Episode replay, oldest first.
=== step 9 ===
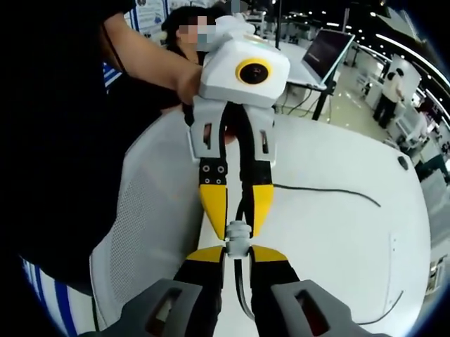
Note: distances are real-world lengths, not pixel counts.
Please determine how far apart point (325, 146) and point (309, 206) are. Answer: 0.236 m
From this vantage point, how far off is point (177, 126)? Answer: 0.290 m
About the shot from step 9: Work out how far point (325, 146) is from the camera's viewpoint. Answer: 0.416 m
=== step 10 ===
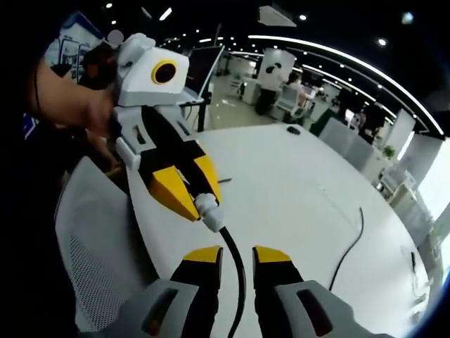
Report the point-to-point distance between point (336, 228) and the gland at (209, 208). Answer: 0.480 m
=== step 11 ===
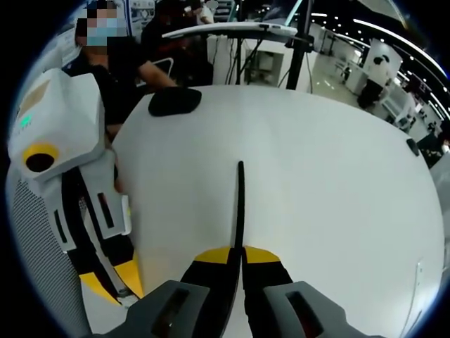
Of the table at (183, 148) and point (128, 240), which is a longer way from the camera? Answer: The table at (183, 148)
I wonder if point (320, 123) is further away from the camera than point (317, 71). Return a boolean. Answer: False
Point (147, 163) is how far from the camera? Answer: 0.169 m
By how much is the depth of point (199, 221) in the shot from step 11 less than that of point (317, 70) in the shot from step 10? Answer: 3.826 m
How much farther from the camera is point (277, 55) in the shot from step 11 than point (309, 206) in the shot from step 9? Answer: 0.999 m
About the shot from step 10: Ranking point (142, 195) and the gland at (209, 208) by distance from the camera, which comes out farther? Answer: Point (142, 195)
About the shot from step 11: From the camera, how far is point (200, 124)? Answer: 0.207 m
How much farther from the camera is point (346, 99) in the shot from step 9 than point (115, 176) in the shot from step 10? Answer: 1.649 m
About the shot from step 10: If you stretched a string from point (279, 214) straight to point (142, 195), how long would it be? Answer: 0.373 m
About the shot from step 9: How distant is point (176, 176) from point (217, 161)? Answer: 0.207 m
